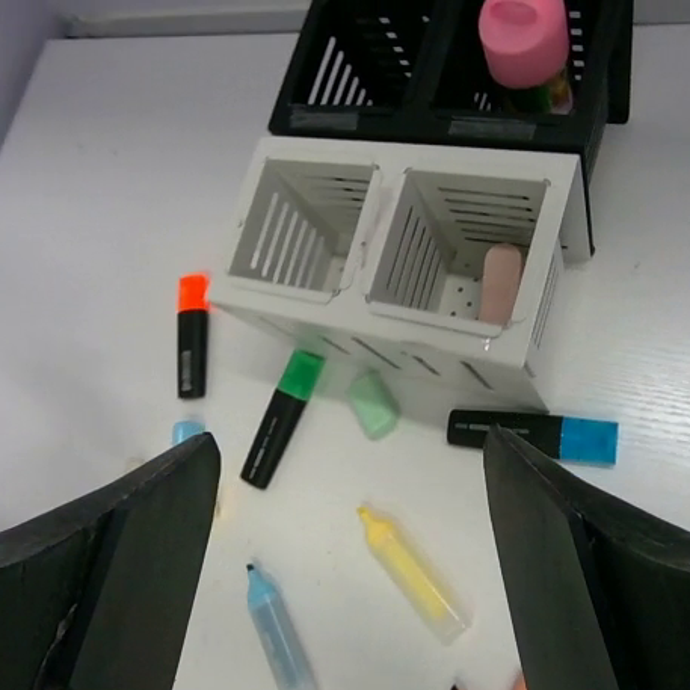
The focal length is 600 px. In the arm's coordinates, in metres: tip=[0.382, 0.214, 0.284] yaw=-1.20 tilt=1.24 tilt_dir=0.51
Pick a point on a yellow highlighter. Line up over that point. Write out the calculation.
Yellow highlighter: at (414, 574)
Going straight down, the gripper lands at: (520, 523)
Gap right in the image ≈ -0.067 m
Gap up in the image ≈ -0.029 m
Image right, in the arm's axes = (cos(yaw), sin(yaw)) = (cos(-1.20), sin(-1.20)) = (0.362, -0.932)
Image up, in the arm's axes = (-sin(yaw), cos(yaw)) = (0.932, 0.362)
Move = gap right × image right + gap up × image up = -0.067 × (0.362, -0.932) + (-0.029) × (0.932, 0.362) = (-0.051, 0.052) m
Target = tip + move = (0.382, 0.214) + (-0.051, 0.052) = (0.331, 0.266) m
Length of the move = √((-0.051)² + 0.052²) = 0.073 m
Lined up before the move (within 0.02 m)? 0.073 ≥ 0.02, so no
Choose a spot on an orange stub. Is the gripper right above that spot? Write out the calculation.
Orange stub: at (192, 298)
Going straight down, the gripper lands at: (520, 523)
Gap right in the image ≈ -0.245 m
Gap up in the image ≈ 0.191 m
Image right, in the arm's axes = (cos(yaw), sin(yaw)) = (cos(-1.20), sin(-1.20)) = (0.362, -0.932)
Image up, in the arm's axes = (-sin(yaw), cos(yaw)) = (0.932, 0.362)
Move = gap right × image right + gap up × image up = -0.245 × (0.362, -0.932) + 0.191 × (0.932, 0.362) = (0.089, 0.297) m
Target = tip + move = (0.382, 0.214) + (0.089, 0.297) = (0.471, 0.511) m
Length of the move = √(0.089² + 0.297²) = 0.310 m
Lined up (within 0.02 m)? 0.310 ≥ 0.02, so no
